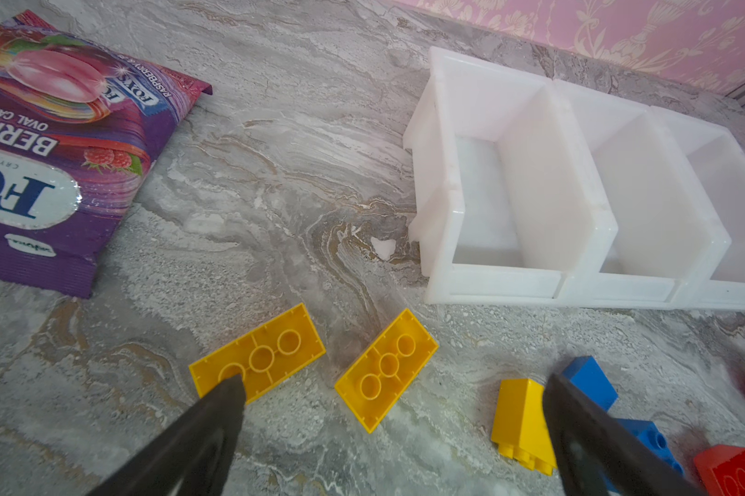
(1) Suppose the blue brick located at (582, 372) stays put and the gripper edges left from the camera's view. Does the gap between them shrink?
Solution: no
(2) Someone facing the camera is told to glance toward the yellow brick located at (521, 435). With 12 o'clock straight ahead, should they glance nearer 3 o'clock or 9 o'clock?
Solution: 9 o'clock
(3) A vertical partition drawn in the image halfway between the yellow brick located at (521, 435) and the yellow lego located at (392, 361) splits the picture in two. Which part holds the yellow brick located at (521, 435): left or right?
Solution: right
